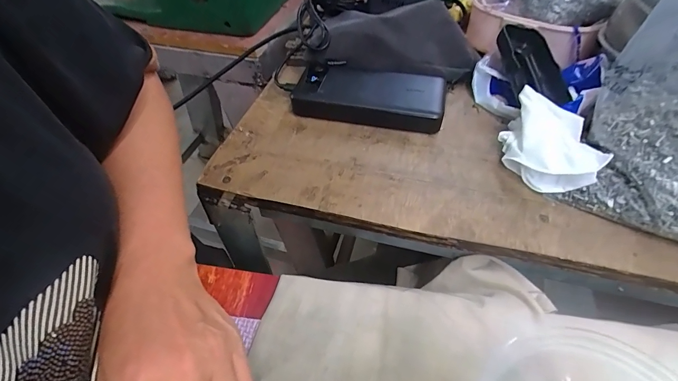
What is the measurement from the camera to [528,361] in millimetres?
232

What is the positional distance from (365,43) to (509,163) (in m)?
0.201

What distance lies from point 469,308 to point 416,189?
0.340 feet

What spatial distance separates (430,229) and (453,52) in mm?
232

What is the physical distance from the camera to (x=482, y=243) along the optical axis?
264 mm

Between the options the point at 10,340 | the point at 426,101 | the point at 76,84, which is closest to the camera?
the point at 10,340

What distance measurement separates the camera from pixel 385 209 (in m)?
0.286

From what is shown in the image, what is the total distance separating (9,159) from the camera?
0.517ft

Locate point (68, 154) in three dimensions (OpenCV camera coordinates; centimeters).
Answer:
(-14.8, -1.9, 18.8)

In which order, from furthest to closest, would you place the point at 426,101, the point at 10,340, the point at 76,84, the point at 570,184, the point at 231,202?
the point at 426,101 > the point at 231,202 > the point at 570,184 > the point at 76,84 > the point at 10,340

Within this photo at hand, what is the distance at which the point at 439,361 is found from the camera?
0.235 metres

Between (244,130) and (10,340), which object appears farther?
(244,130)

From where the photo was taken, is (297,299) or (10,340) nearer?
(10,340)

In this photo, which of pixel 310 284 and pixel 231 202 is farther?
pixel 231 202

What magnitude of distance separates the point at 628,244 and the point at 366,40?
0.305 meters

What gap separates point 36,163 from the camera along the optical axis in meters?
0.168

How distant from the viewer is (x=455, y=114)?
374 mm

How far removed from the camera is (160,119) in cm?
29.0

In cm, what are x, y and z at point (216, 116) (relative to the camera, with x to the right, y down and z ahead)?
(-41.1, -25.1, 115.8)

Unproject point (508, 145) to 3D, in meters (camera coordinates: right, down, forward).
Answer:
(0.151, -0.040, 0.307)

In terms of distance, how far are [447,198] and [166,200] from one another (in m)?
0.223

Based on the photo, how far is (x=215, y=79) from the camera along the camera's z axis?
62.6cm
